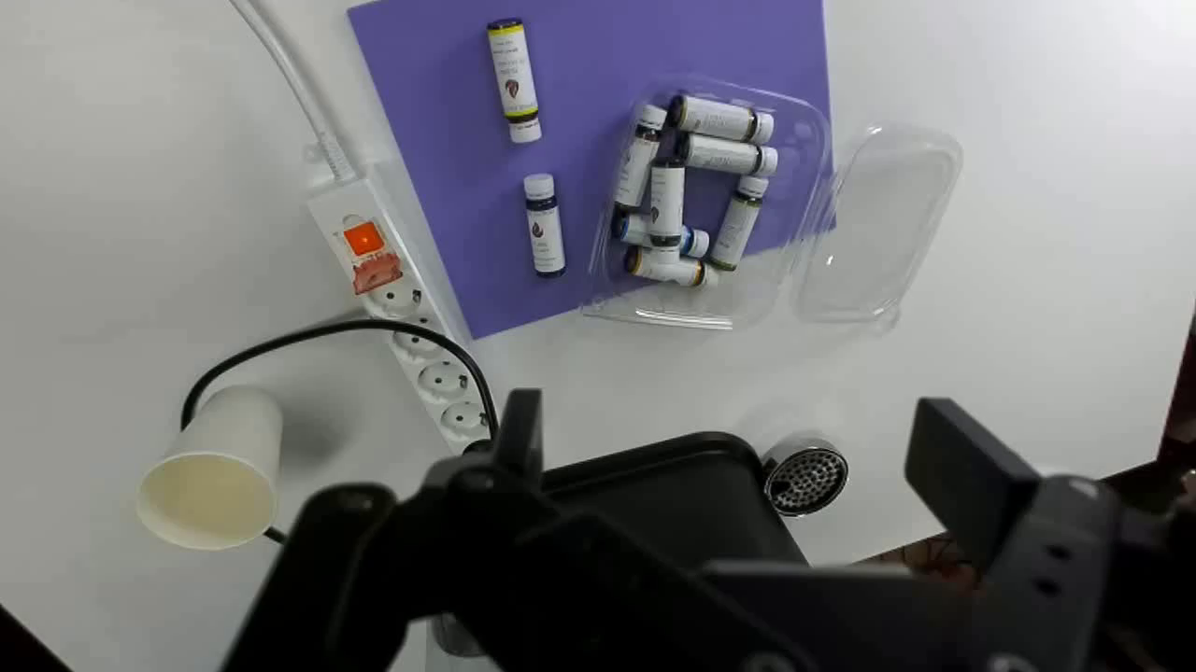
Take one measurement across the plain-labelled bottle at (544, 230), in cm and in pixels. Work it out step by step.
Physical size ≈ 8.0 cm
Edge pixels: (537, 173), (551, 276)
Size in the image = √((551 - 537)² + (276 - 173)²) = 104 px
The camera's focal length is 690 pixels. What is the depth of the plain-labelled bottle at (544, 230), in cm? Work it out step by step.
Depth = focal length · physical size / size in the image = 690 · 8.0 / 104 = 53.1 cm
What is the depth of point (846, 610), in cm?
8.9
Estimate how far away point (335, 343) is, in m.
0.553
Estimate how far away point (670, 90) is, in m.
0.509
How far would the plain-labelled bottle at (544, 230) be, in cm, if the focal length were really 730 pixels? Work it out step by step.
Depth = focal length · physical size / size in the image = 730 · 8.0 / 104 = 56.2 cm
